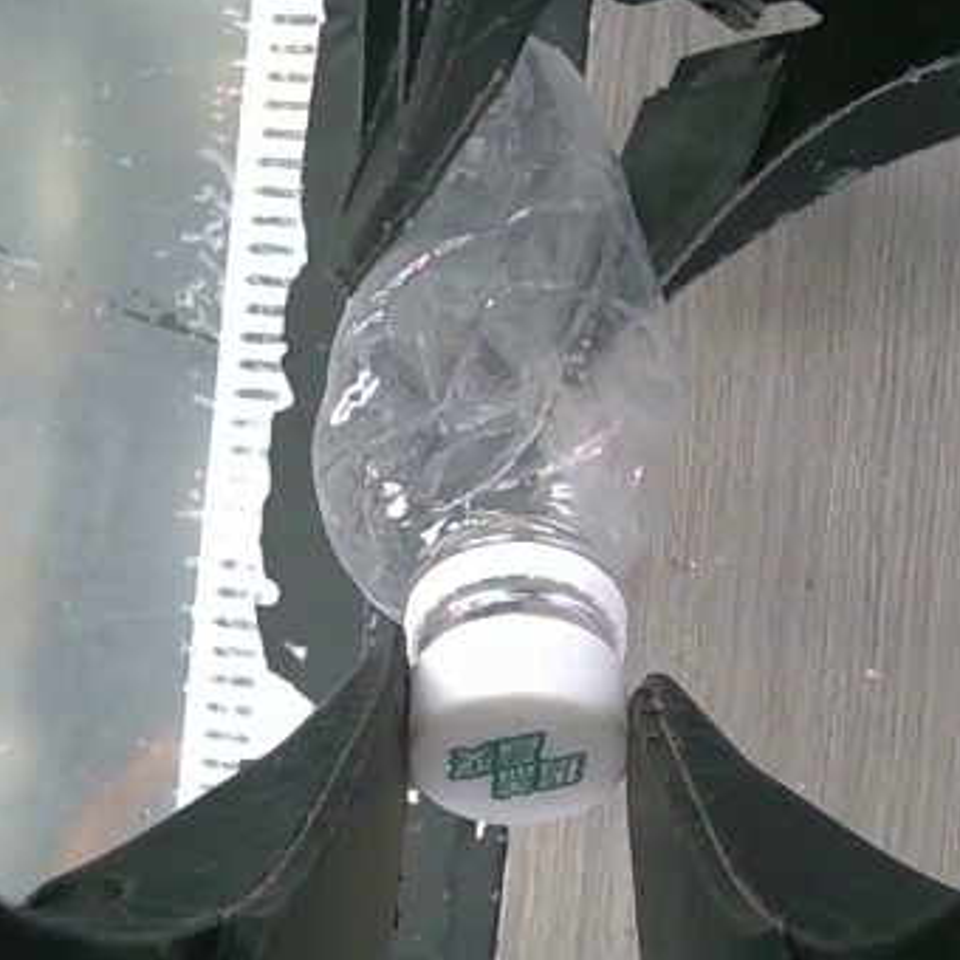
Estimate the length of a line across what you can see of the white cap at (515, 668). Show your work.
Real size ≈ 3.8 cm
Opposite edges: (515, 543), (515, 823)
Size in the image = 823 - 543 = 280 px
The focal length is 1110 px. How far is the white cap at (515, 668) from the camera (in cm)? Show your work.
Depth = focal length · real size / size in the image = 1110 · 3.8 / 280 = 15.1 cm
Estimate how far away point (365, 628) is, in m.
0.420
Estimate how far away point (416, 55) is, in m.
0.192
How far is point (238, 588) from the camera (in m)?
0.423
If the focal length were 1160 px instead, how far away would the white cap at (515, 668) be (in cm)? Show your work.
Depth = focal length · real size / size in the image = 1160 · 3.8 / 280 = 15.7 cm
